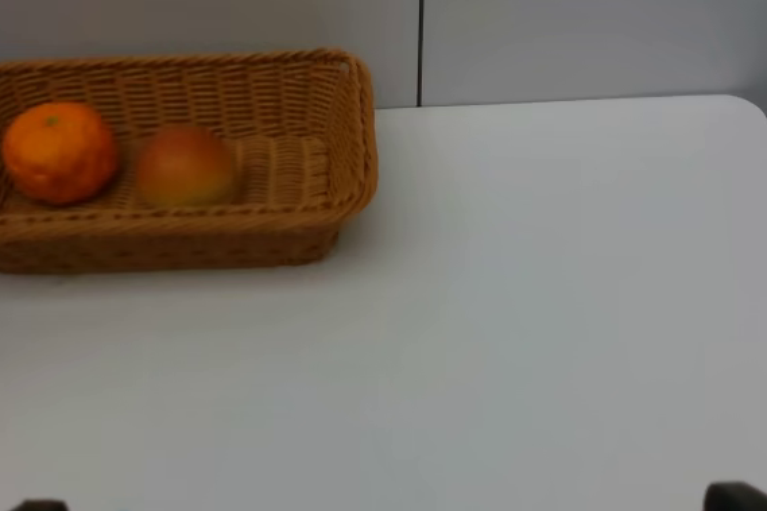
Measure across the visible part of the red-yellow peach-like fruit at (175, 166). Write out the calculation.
Actual span ~ 6.6 cm
Edge pixels: (133, 171), (237, 161)
Span in pixels = sqrt((237 - 133)**2 + (171 - 161)**2) = 104 px
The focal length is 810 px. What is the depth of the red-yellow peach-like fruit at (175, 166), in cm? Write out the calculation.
Distance from the camera = focal length * actual span / span in pixels = 810 * 6.6 / 104 = 51.4 cm
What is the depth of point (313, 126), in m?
0.598
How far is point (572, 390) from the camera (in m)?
0.450
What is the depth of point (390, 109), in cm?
64.1
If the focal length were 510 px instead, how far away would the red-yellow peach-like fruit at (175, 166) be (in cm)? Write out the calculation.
Distance from the camera = focal length * actual span / span in pixels = 510 * 6.6 / 104 = 32.4 cm
